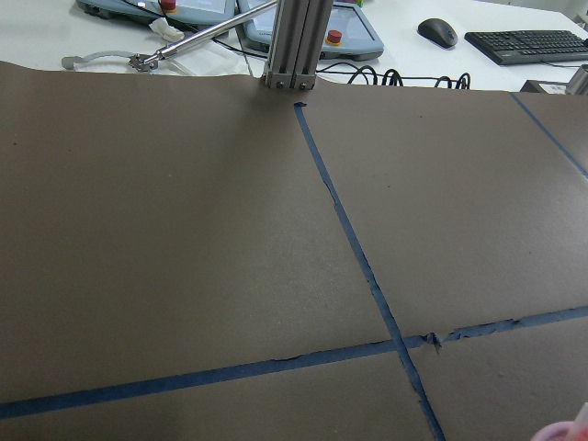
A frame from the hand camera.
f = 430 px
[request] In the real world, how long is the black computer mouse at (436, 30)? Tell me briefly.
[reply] Around 95 millimeters, longest side.
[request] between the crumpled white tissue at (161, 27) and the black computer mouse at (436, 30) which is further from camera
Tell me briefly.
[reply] Probably the black computer mouse.
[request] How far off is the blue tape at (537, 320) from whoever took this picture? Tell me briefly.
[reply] Roughly 411 millimeters.
